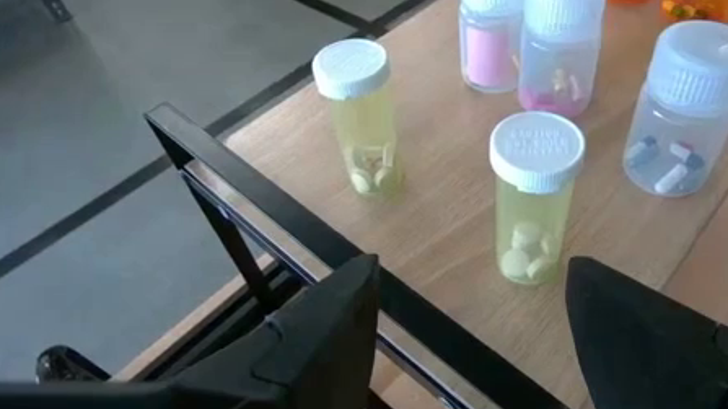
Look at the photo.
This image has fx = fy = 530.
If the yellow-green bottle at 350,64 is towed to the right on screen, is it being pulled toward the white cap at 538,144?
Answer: yes
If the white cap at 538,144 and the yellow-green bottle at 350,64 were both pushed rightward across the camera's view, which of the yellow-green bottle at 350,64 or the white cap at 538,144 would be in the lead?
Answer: the white cap
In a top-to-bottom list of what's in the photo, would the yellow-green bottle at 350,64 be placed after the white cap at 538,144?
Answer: no
